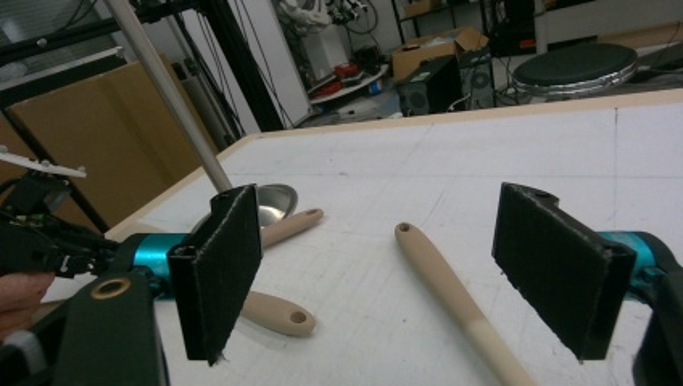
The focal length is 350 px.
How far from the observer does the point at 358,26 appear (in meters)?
3.49

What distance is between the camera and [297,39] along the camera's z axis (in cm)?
322.4

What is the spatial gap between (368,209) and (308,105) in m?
2.62

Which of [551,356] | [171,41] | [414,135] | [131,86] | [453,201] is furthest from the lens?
[171,41]

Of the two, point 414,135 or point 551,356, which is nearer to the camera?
point 551,356

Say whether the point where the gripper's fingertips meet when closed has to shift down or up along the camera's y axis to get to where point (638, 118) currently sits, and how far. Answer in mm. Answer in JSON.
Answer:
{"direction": "up", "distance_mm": 77}

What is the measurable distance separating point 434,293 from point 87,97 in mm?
2099

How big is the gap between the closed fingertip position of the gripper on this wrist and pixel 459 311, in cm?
12.5

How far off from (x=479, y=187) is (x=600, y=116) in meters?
0.16

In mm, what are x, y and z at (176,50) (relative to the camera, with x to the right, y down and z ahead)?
(-1056, -906, 2224)

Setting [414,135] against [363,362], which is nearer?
[363,362]

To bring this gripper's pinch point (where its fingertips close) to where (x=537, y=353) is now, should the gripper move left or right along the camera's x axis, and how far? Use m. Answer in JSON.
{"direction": "right", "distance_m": 0.096}

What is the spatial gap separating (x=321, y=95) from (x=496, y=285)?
10.183ft

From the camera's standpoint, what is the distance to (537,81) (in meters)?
1.02

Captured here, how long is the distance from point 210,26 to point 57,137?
981 millimetres

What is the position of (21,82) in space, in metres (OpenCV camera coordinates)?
(-1.537, -0.526, 1.673)

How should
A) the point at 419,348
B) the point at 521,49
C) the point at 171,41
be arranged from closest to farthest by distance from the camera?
the point at 419,348
the point at 171,41
the point at 521,49

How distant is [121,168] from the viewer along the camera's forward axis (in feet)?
6.18

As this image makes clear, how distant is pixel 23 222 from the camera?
0.950 feet

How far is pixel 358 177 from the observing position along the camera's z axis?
0.42m

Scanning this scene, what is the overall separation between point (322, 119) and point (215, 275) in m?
2.99

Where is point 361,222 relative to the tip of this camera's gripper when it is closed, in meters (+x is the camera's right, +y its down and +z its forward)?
(0.011, 0.023, 0.229)

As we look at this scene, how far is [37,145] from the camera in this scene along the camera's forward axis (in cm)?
164.2

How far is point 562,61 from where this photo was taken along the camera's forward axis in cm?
108.1

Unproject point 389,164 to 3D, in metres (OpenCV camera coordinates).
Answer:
(0.057, -0.033, 0.422)

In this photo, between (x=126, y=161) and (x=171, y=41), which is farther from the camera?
(x=171, y=41)

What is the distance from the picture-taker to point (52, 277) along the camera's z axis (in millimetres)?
293
